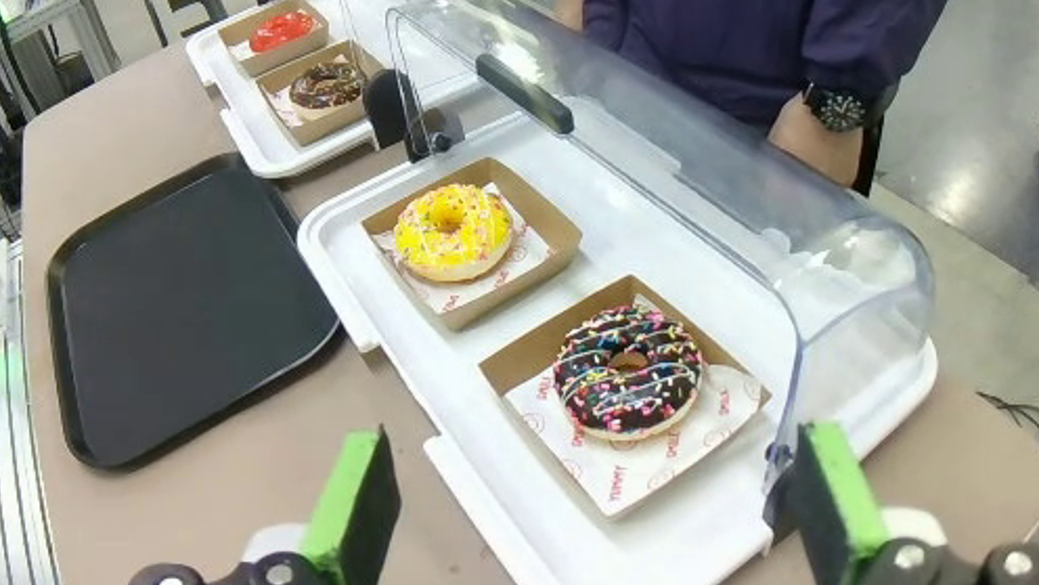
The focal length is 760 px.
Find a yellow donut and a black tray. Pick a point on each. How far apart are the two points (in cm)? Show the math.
Yellow donut: pixel (453, 233), depth ≈ 57.2 cm
Black tray: pixel (189, 307), depth ≈ 61.6 cm
Difference in the image plane ≈ 25.2 cm
Depth difference = 61.6 - 57.2 = 4.4 cm
Straight-line distance = sqrt(difference in the image plane^2 + depth difference^2) = sqrt(25.2^2 + 4.4^2) = 25.6 cm
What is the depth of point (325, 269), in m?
0.577
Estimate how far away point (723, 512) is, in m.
0.392
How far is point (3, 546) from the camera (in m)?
0.564
